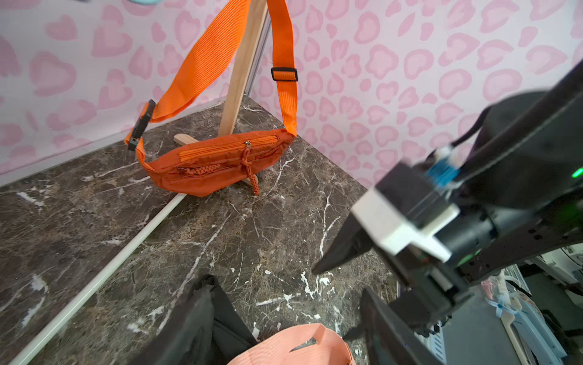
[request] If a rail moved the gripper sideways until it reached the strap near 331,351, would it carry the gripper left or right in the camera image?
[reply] right
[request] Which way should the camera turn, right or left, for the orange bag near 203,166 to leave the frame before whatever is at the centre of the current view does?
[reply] right
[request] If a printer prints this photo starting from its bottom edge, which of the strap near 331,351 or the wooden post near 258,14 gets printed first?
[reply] the strap
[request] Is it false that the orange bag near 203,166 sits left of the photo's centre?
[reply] no
